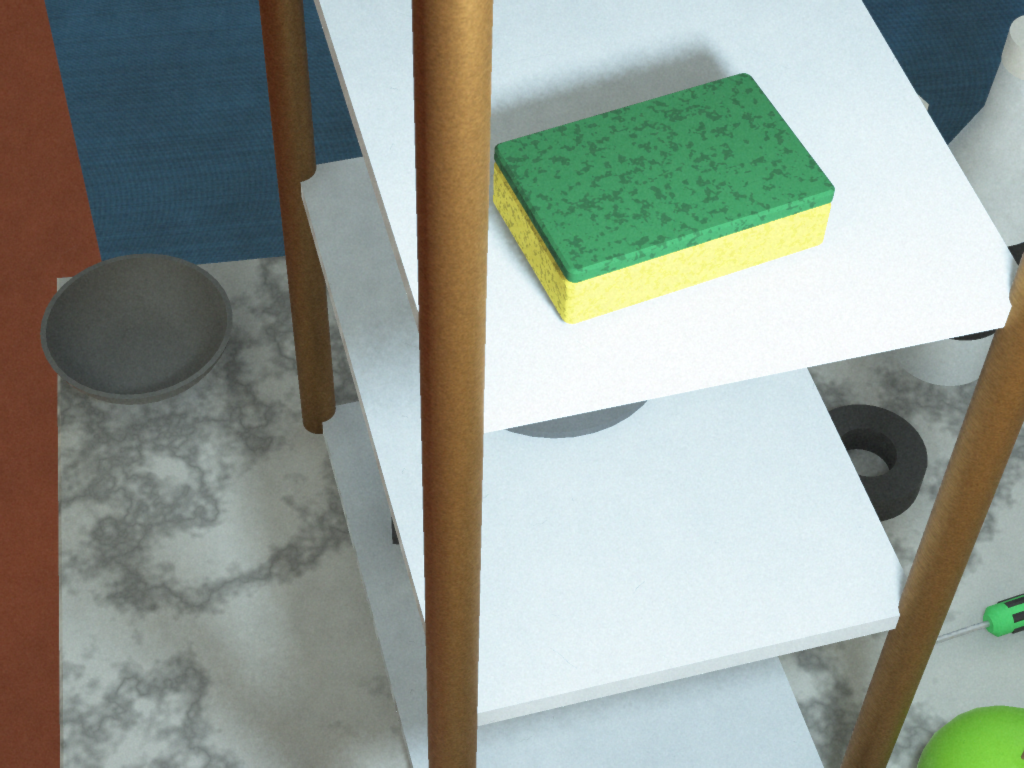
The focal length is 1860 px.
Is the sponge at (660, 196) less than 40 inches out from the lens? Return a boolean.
true

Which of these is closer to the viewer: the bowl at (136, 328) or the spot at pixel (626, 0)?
The spot at pixel (626, 0) is closer.

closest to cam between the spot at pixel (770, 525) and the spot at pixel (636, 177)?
The spot at pixel (636, 177) is in front.

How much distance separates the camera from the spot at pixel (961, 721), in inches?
The spot at pixel (961, 721) sits about 33.2 inches away.

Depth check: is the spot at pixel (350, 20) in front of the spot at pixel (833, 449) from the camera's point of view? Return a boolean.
true

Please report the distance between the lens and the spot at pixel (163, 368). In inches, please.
Depth: 40.7 inches.

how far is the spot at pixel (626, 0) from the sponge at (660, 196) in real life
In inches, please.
Somewhere around 4.9 inches.

